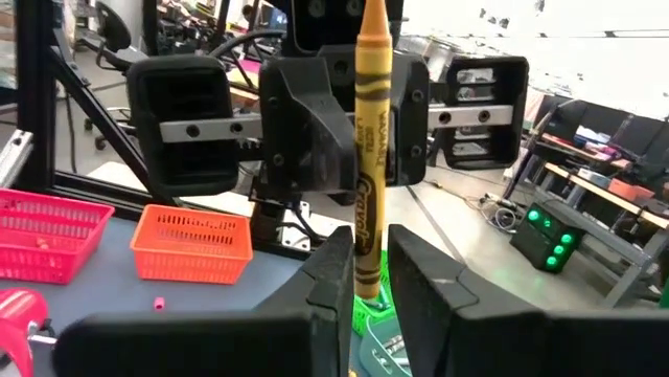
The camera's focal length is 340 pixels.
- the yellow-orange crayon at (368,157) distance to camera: 9cm
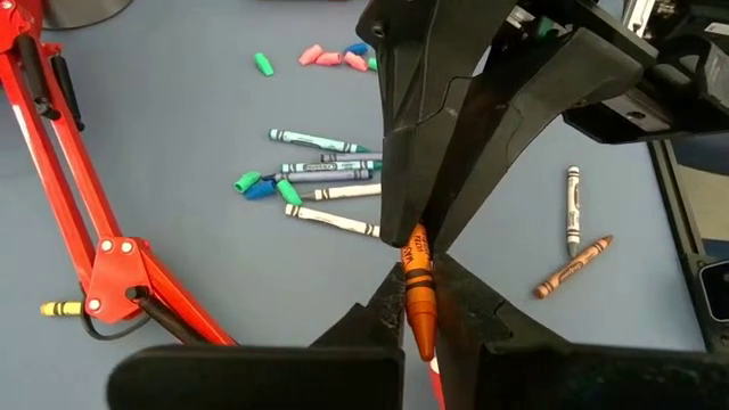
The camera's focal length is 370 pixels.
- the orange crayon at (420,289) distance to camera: 9cm
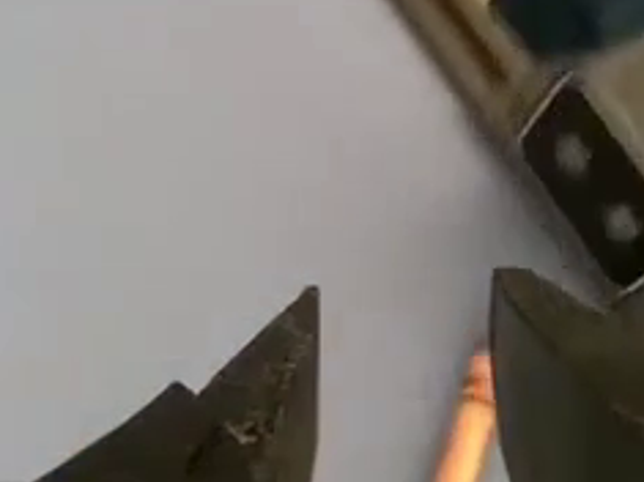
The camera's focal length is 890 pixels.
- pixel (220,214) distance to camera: 22cm
